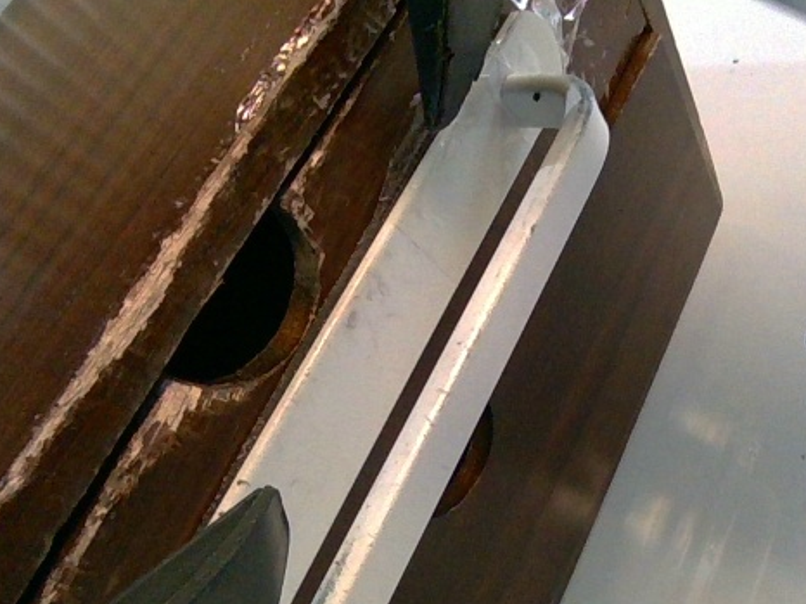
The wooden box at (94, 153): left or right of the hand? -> Left
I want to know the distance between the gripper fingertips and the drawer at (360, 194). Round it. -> 3 inches
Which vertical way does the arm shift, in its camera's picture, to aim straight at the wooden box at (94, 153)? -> Up
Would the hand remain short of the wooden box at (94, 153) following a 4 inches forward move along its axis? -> Nope
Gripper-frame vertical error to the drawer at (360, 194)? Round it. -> 1 inch up
